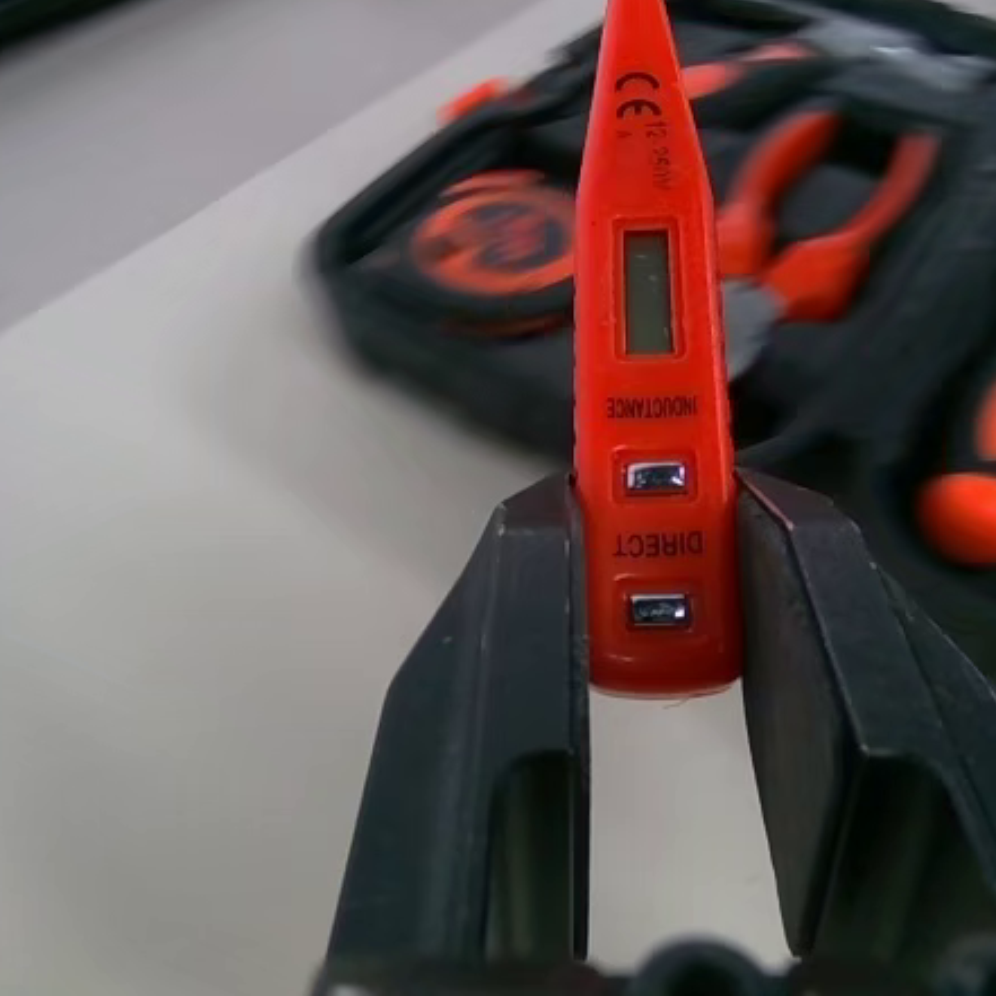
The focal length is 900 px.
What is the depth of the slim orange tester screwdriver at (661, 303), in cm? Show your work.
True size: about 1.6 cm
Endpoints: (574, 308), (719, 300)
Size in the image = sqrt((719 - 574)^2 + (308 - 300)^2) = 145 px
Depth = focal length * true size / size in the image = 900 * 1.6 / 145 = 9.9 cm
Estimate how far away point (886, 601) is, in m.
0.07
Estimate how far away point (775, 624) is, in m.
0.07
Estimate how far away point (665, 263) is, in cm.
9.9
